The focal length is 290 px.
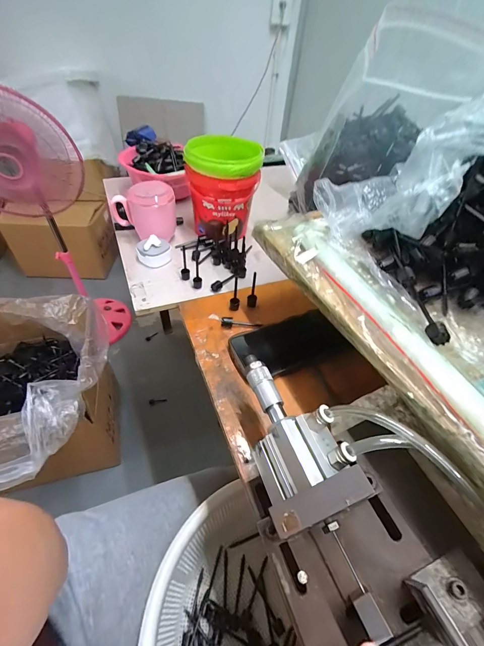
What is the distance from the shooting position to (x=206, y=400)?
1067 millimetres

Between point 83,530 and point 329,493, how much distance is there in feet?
1.160

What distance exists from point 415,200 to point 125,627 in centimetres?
54.5

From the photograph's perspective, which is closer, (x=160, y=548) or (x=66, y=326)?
(x=160, y=548)

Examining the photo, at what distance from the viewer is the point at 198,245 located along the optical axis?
55.4 cm

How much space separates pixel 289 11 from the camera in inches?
48.65

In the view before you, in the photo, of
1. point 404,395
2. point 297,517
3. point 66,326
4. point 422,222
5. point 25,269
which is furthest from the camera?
point 25,269

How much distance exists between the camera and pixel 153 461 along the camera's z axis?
99.0 centimetres

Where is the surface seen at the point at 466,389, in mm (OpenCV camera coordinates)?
(158, 47, 206)

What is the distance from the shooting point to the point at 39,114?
2.334 ft

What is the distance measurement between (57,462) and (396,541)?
0.924 m

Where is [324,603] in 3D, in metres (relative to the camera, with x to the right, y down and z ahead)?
(0.062, 0.210, 0.220)

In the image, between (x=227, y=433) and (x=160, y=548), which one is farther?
(x=160, y=548)

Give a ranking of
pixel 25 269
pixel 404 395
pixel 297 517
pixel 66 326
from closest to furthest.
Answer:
pixel 297 517 → pixel 404 395 → pixel 66 326 → pixel 25 269

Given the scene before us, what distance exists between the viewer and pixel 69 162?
2.852 feet

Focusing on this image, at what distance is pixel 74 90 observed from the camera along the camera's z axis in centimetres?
125.8

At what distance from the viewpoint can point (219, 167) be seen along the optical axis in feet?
1.528

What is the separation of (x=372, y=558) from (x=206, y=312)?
333 millimetres

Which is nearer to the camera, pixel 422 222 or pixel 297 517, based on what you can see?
pixel 297 517

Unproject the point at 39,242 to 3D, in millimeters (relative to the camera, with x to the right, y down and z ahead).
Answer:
(-932, -369, 1349)

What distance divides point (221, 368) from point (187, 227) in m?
0.350

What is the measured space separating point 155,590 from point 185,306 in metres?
0.371

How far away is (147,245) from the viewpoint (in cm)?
50.3
